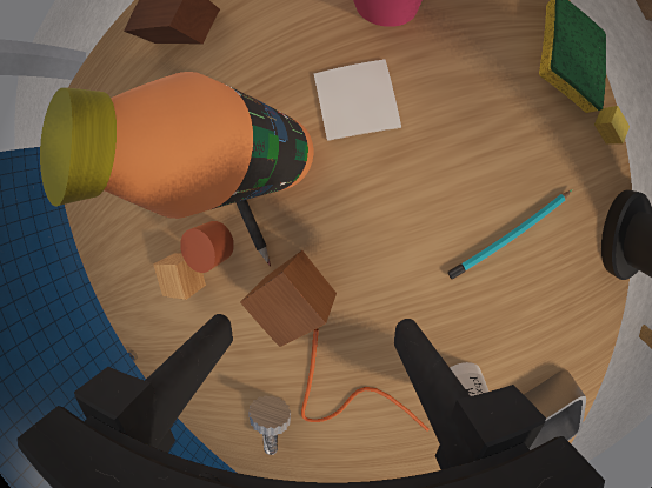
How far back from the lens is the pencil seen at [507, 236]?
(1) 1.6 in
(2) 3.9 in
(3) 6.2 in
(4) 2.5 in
(3)
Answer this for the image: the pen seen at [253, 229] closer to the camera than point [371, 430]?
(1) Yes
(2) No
(1)
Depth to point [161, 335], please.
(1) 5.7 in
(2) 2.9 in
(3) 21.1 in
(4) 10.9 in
(4)
